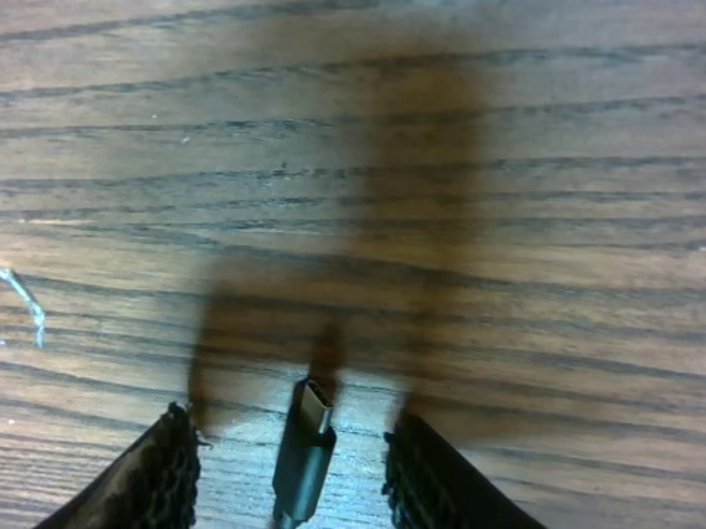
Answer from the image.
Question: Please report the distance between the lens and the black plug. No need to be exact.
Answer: 9 centimetres, roughly.

